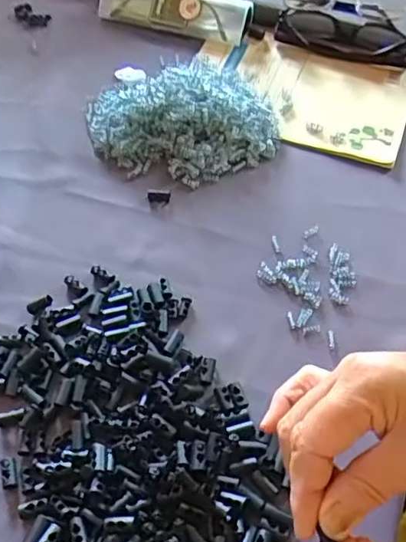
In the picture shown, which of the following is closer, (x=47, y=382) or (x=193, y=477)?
(x=193, y=477)

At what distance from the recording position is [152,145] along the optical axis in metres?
0.504

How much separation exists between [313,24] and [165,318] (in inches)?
13.50

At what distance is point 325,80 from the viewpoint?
1.888ft

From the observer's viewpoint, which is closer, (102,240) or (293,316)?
(293,316)

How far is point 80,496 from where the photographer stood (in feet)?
1.111

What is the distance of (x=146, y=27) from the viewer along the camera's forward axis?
616mm

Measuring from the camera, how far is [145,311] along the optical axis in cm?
41.0

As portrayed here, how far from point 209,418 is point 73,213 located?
21.7 cm

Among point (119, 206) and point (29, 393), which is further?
point (119, 206)

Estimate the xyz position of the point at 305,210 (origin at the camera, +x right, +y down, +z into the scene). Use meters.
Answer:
(0.084, -0.049, 0.478)

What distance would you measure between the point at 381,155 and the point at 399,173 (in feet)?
0.081

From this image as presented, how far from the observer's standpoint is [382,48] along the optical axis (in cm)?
56.9

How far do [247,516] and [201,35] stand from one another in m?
0.468

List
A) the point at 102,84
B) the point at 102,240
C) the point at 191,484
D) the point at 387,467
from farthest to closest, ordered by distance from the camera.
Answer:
the point at 102,84, the point at 102,240, the point at 191,484, the point at 387,467

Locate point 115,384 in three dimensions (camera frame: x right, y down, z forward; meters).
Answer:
(-0.058, 0.076, 0.380)

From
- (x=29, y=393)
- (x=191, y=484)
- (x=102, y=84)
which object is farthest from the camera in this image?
(x=102, y=84)

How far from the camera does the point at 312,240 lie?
0.458m

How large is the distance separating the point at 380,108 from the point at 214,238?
8.55 inches

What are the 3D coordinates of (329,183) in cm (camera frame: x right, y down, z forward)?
(10.7, -7.3, 49.5)

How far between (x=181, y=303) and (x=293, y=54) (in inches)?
12.02

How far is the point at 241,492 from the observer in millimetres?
341

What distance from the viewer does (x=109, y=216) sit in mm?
478
